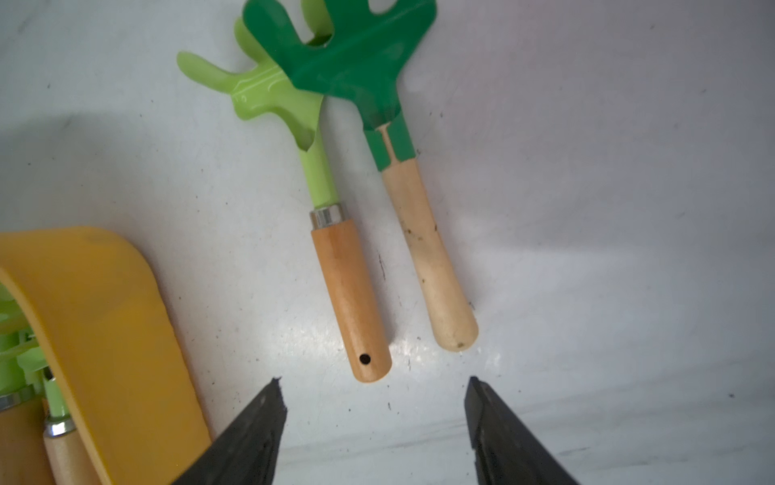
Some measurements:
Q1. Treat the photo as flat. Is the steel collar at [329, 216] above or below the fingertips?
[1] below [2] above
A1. 2

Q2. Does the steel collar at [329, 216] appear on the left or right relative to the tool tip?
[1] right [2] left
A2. 2

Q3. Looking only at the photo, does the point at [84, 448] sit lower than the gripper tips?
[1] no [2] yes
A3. 2

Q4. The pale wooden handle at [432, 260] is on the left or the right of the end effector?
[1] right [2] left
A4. 1

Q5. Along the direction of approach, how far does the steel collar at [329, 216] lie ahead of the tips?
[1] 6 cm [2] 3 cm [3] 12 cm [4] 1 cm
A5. 1

